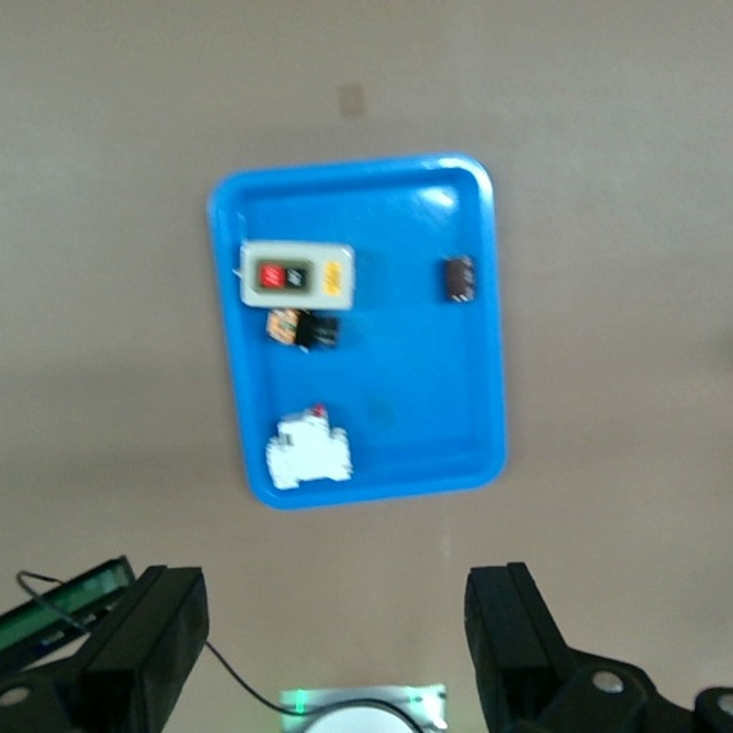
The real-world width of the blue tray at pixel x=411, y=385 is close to 0.26 m.
